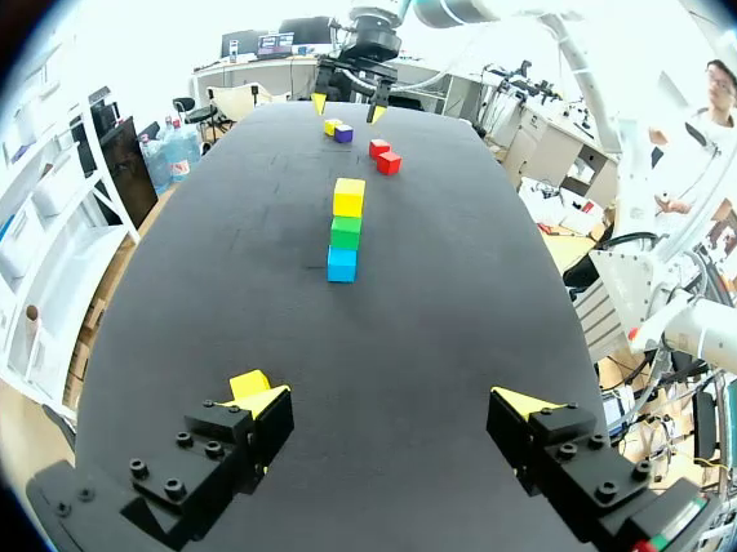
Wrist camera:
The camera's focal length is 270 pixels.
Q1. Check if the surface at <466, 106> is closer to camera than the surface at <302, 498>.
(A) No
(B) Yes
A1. (A) No

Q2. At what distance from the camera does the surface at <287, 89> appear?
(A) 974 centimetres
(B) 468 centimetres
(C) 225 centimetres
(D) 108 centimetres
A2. (C) 225 centimetres

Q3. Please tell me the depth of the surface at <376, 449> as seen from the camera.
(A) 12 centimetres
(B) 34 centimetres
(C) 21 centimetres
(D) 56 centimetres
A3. (C) 21 centimetres

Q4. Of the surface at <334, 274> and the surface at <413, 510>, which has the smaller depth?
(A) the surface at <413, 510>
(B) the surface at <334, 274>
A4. (A) the surface at <413, 510>

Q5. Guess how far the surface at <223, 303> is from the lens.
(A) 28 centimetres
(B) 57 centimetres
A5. (A) 28 centimetres

